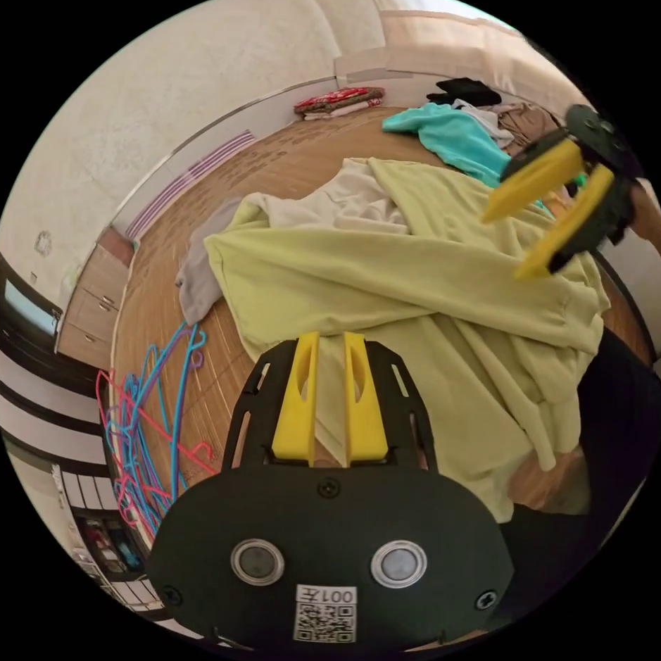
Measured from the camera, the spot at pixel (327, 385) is 20 cm away.
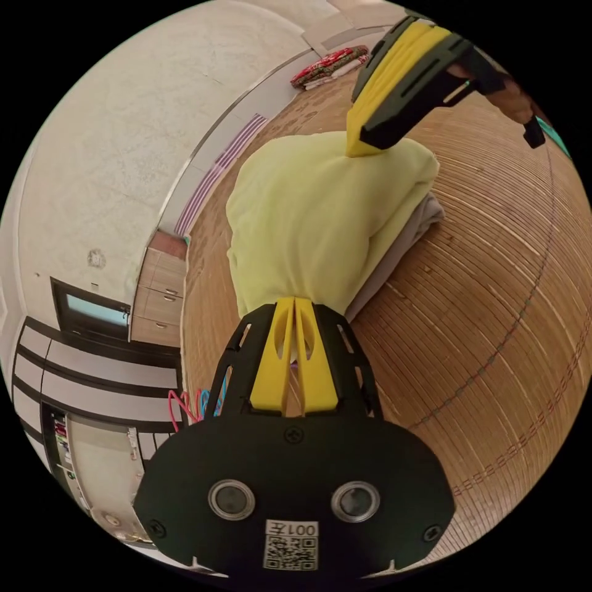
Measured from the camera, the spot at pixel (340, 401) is 6 cm away.
